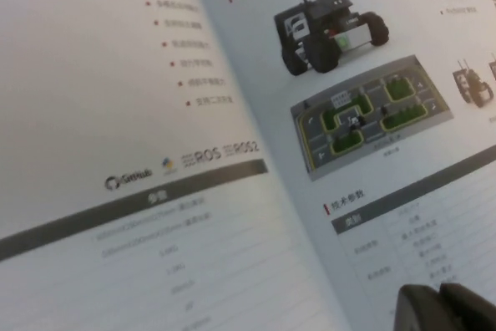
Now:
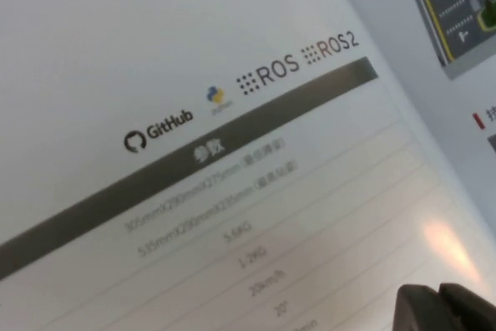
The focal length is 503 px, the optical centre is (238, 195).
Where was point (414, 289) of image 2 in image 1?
on the gripper
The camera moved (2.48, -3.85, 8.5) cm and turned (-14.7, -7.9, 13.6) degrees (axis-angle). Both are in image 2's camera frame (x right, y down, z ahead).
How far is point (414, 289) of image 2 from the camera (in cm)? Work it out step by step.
Match in image 1: it moves with the camera, so can't triangulate
Estimated depth ~ 10.8 cm
